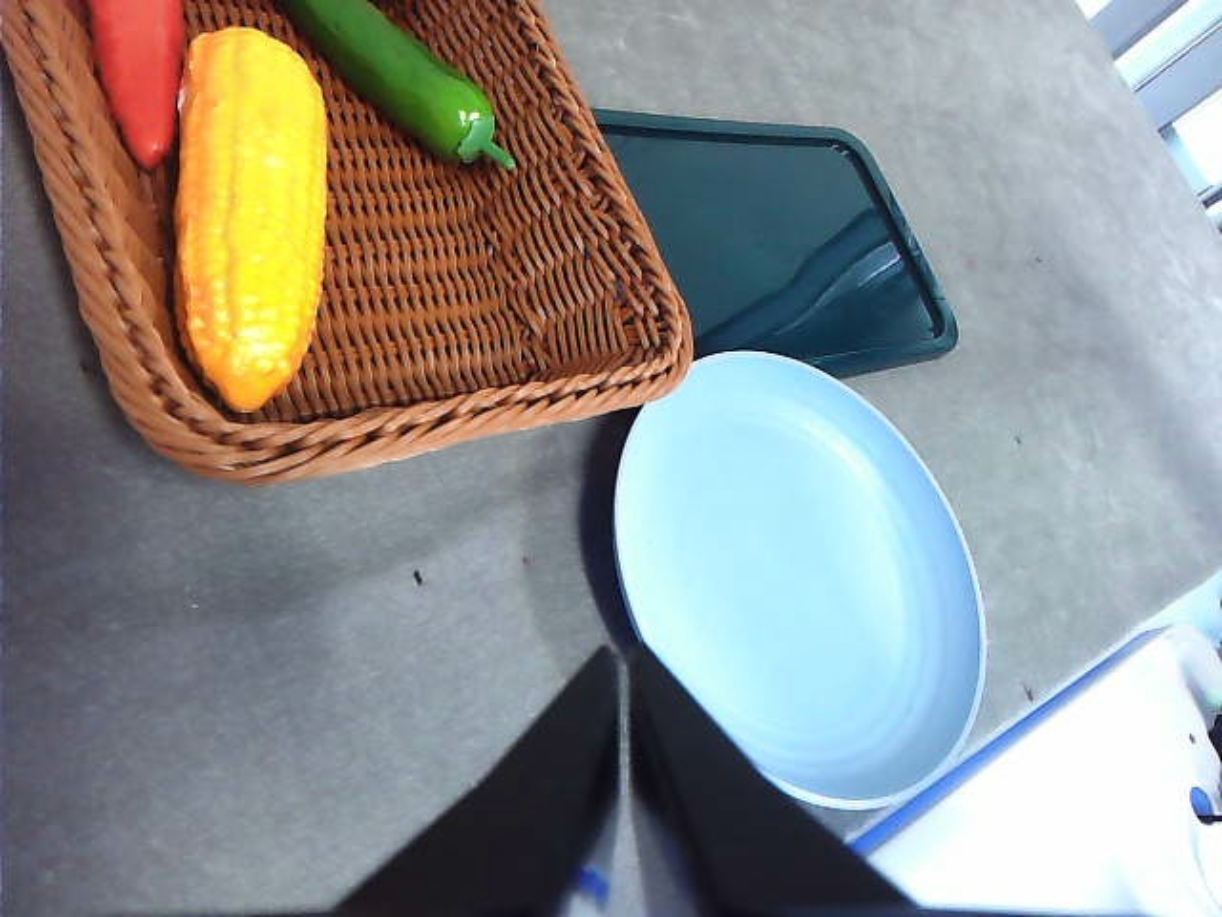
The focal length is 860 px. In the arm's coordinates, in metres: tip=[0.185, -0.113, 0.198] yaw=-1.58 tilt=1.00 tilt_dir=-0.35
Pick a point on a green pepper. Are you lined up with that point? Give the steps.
Green pepper: at (403, 79)
Spot straight below the gripper: (349, 848)
Gap right in the image ≈ -0.037 m (measured in the arm's xy plane; from this camera angle, the point appears right of the landing spot)
Gap up in the image ≈ 0.273 m
Image right, in the arm's axes = (cos(yaw), sin(yaw)) = (cos(-1.58), sin(-1.58)) = (-0.009, -1.000)
Image up, in the arm's axes = (-sin(yaw), cos(yaw)) = (1.000, -0.009)
Move = gap right * image right + gap up * image up = -0.037 * (-0.009, -1.000) + 0.273 * (1.000, -0.009) = (0.273, 0.035) m
New position = tip + move = (0.185, -0.113) + (0.273, 0.035) = (0.458, -0.078) m
Length of the move = sqrt(0.273^2 + 0.035^2) = 0.275 m
Lined up (within 0.02 m)? 0.275 >= 0.02, so no
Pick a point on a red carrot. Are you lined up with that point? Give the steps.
Red carrot: at (140, 65)
Spot straight below the gripper: (349, 848)
Gap right in the image ≈ -0.119 m
Gap up in the image ≈ 0.227 m
Image right, in the arm's axes = (cos(yaw), sin(yaw)) = (cos(-1.58), sin(-1.58)) = (-0.009, -1.000)
Image up, in the arm's axes = (-sin(yaw), cos(yaw)) = (1.000, -0.009)
Move = gap right * image right + gap up * image up = -0.119 * (-0.009, -1.000) + 0.227 * (1.000, -0.009) = (0.228, 0.117) m
New position = tip + move = (0.185, -0.113) + (0.228, 0.117) = (0.413, 0.004) m
Length of the move = sqrt(0.228^2 + 0.117^2) = 0.256 m
Lined up (within 0.02 m)? 0.256 >= 0.02, so no
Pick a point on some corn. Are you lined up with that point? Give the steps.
Corn: at (251, 209)
Spot straight below the gripper: (349, 848)
Gap right in the image ≈ -0.073 m
Gap up in the image ≈ 0.166 m
Image right, in the arm's axes = (cos(yaw), sin(yaw)) = (cos(-1.58), sin(-1.58)) = (-0.009, -1.000)
Image up, in the arm's axes = (-sin(yaw), cos(yaw)) = (1.000, -0.009)
Move = gap right * image right + gap up * image up = -0.073 * (-0.009, -1.000) + 0.166 * (1.000, -0.009) = (0.167, 0.072) m
New position = tip + move = (0.185, -0.113) + (0.167, 0.072) = (0.352, -0.041) m
Length of the move = sqrt(0.167^2 + 0.072^2) = 0.182 m
Lined up (within 0.02 m)? 0.182 >= 0.02, so no
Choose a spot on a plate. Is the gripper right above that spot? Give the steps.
Plate: at (802, 575)
Spot straight below the gripper: (349, 848)
Gap right in the image ≈ 0.184 m
Gap up in the image ≈ 0.127 m
Image right, in the arm's axes = (cos(yaw), sin(yaw)) = (cos(-1.58), sin(-1.58)) = (-0.009, -1.000)
Image up, in the arm's axes = (-sin(yaw), cos(yaw)) = (1.000, -0.009)
Move = gap right * image right + gap up * image up = 0.184 * (-0.009, -1.000) + 0.127 * (1.000, -0.009) = (0.125, -0.185) m
New position = tip + move = (0.185, -0.113) + (0.125, -0.185) = (0.310, -0.298) m
Length of the move = sqrt(0.125^2 + (-0.185)^2) = 0.223 m
Lined up (within 0.02 m)? 0.223 >= 0.02, so no
